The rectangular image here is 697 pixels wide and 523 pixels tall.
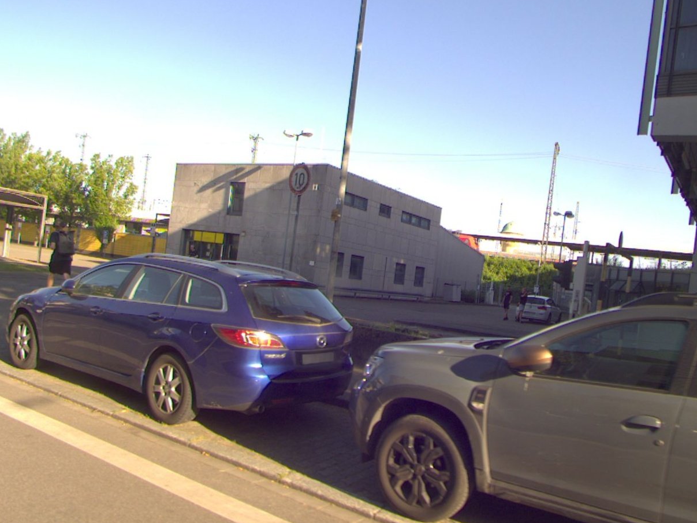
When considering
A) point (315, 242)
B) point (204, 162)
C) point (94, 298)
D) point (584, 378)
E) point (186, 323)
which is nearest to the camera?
point (584, 378)

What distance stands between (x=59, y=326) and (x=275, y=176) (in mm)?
26675

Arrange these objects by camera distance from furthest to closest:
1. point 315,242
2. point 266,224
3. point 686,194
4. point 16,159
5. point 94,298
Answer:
1. point 16,159
2. point 266,224
3. point 315,242
4. point 686,194
5. point 94,298

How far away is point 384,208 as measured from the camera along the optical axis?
37424mm

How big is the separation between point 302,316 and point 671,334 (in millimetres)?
3399

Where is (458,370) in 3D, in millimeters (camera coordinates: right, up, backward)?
(719, -684, -3659)

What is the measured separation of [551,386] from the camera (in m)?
3.26

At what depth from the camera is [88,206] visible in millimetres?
46470

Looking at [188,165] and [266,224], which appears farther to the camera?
[188,165]

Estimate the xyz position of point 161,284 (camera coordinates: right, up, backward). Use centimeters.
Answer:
(-197, -24, -624)

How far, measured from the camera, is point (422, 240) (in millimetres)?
39171

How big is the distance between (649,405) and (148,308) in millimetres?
4498

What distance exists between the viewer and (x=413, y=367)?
12.4 feet

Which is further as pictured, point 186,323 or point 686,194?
point 686,194

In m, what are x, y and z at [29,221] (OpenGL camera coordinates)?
(-33.11, 3.94, -63.01)

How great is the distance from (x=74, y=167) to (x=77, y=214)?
372cm

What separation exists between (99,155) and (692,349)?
49.0 m

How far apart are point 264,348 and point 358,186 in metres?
28.3

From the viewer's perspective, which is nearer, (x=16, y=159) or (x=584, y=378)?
(x=584, y=378)

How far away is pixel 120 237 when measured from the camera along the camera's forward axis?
162ft

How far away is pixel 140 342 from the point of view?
5596 mm

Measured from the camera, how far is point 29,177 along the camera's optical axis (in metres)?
51.5

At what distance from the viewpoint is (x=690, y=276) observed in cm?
3201
